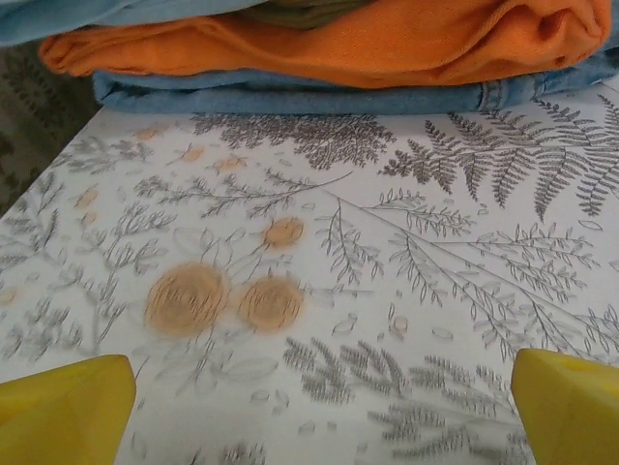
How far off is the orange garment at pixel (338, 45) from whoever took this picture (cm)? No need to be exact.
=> 19 cm.
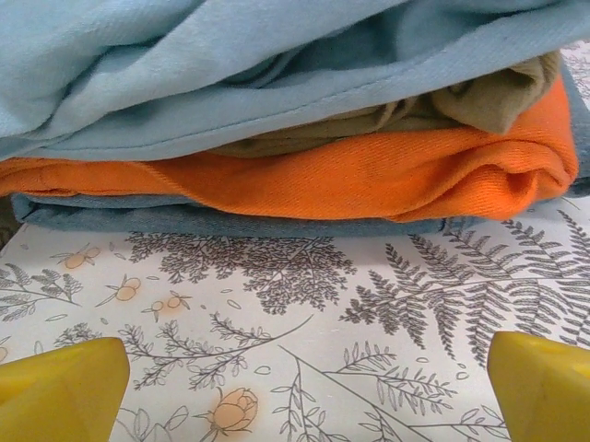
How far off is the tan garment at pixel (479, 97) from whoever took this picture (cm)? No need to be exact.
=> 12 cm.
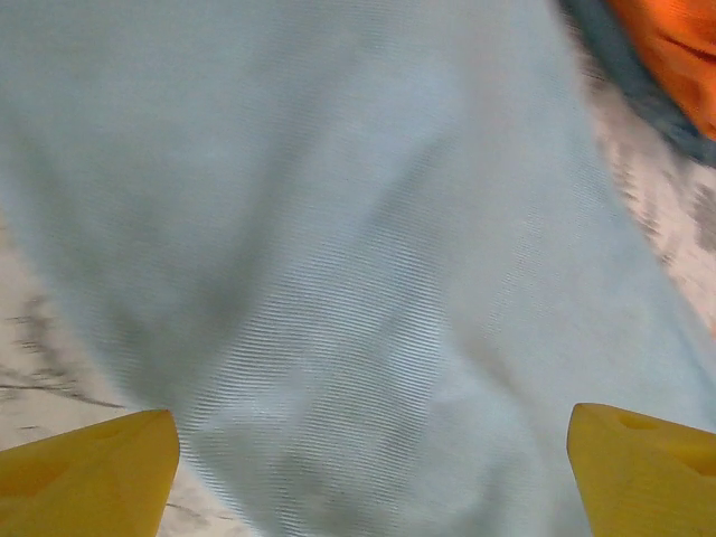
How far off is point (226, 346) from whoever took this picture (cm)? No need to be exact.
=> 15 cm.
